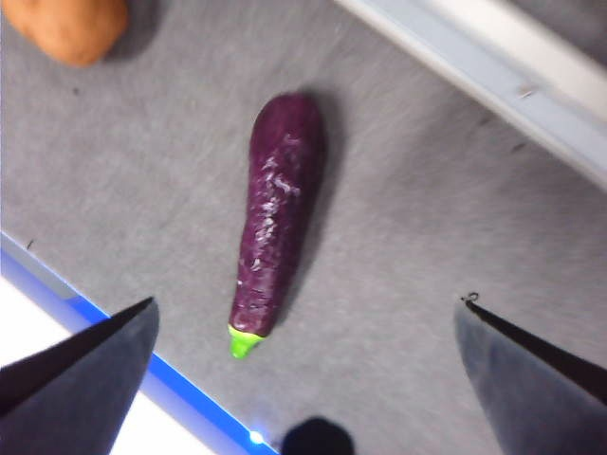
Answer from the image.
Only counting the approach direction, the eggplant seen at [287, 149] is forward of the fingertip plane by 0.122 metres.
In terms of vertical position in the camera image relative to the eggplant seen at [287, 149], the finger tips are further down.
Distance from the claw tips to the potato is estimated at 0.207 metres.
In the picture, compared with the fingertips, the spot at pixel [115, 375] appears lower.
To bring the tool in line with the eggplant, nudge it left.
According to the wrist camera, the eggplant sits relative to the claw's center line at 0.027 metres up.
